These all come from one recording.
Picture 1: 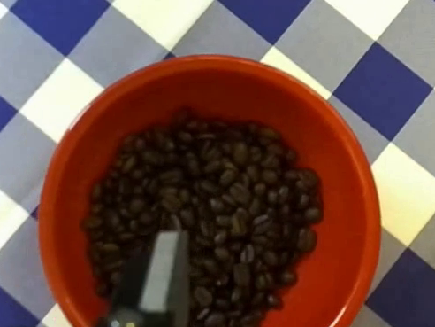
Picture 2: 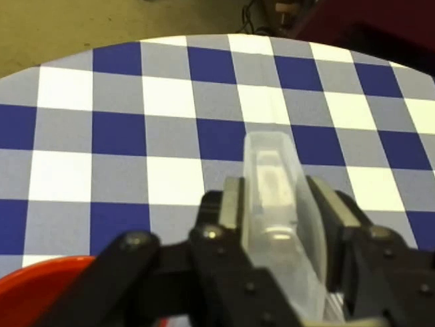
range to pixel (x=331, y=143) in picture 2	0.448 metres
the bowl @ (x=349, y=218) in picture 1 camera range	0.329 metres
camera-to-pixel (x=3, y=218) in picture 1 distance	0.374 metres
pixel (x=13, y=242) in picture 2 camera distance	0.324 metres
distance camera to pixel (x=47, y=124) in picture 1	0.379 metres
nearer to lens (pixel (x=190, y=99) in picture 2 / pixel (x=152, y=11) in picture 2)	Pixel (x=190, y=99) in picture 2
